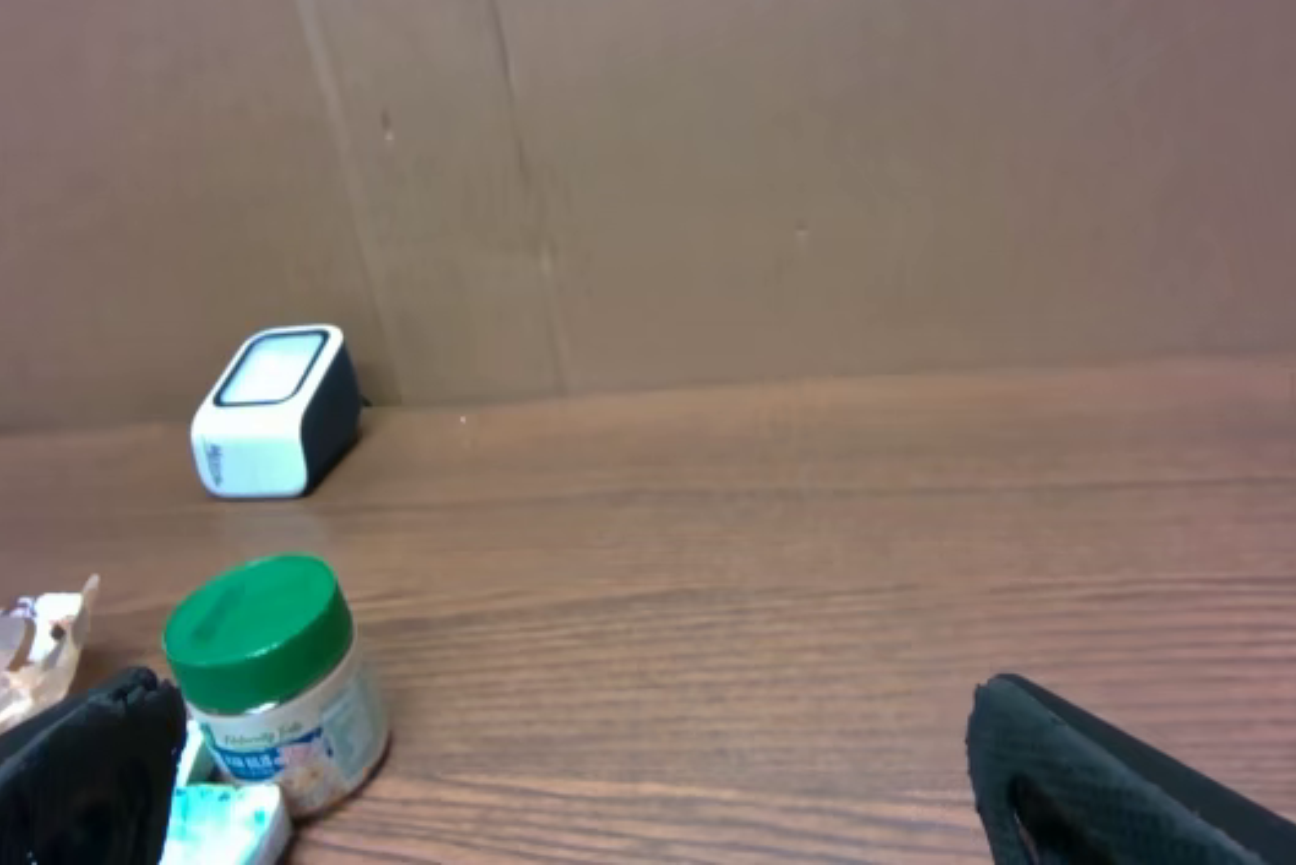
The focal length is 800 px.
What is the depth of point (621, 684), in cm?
35.3
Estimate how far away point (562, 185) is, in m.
0.589
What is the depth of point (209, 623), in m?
0.299
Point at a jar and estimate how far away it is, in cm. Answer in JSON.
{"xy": [263, 648], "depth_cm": 28.0}
